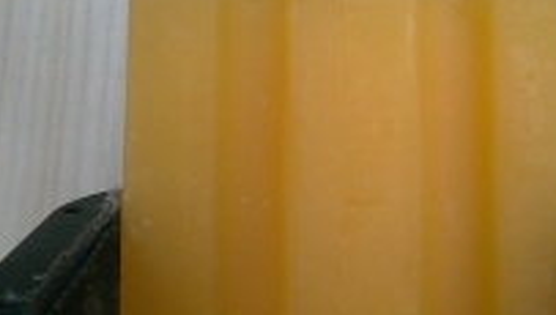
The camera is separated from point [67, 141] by 0.19 meters.
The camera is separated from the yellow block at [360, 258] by 0.07 meters.
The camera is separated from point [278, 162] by 0.08 meters.
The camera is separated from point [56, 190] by 0.18 meters.
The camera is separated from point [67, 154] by 0.19 meters.
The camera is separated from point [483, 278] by 0.08 meters.
